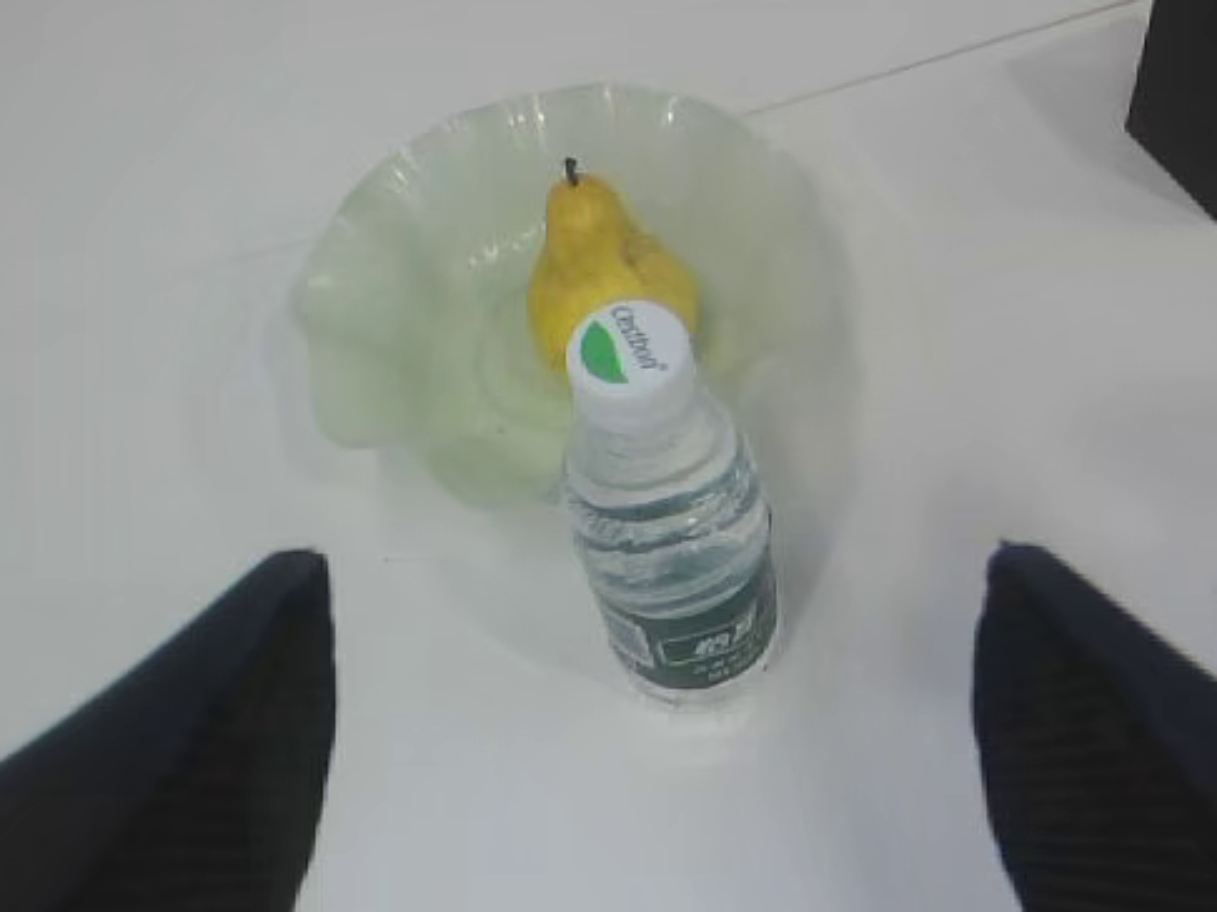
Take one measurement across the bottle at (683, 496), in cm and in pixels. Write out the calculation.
True size ≈ 5.4 cm
Opposite edges: (575, 531), (757, 474)
Size in the image = √((757 − 575)² + (531 − 474)²) = 191 px
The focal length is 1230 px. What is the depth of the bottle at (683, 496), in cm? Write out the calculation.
Depth = focal length × true size / size in the image = 1230 × 5.4 / 191 = 34.8 cm
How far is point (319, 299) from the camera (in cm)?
50.5
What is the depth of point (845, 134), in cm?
59.8
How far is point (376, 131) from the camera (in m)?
0.648
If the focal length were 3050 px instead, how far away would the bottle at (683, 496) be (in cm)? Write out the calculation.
Depth = focal length × true size / size in the image = 3050 × 5.4 / 191 = 86.2 cm
